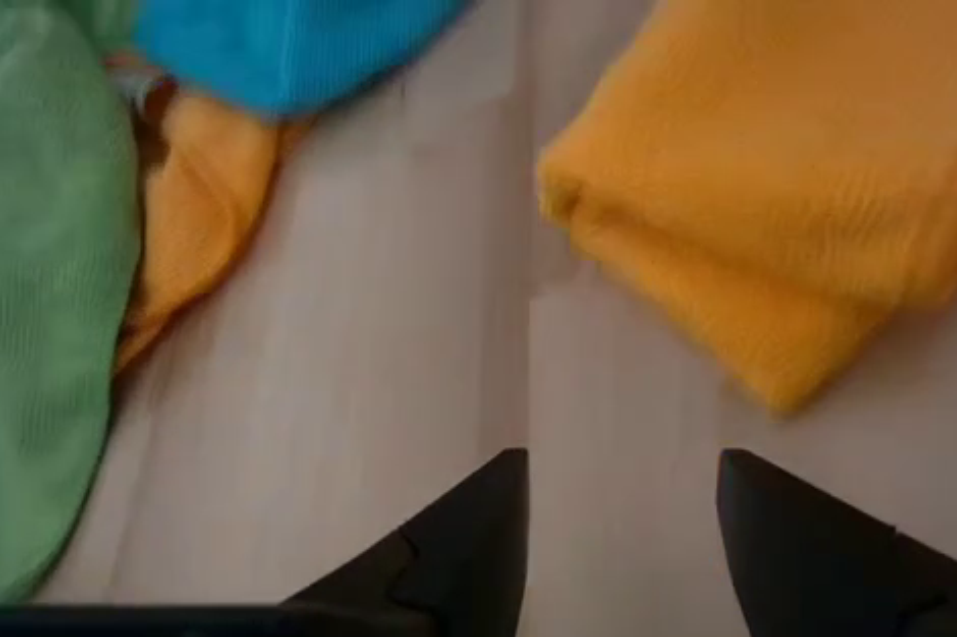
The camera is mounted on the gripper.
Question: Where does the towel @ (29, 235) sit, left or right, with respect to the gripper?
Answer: left

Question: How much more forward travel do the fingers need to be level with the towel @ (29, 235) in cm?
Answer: 12.5 cm

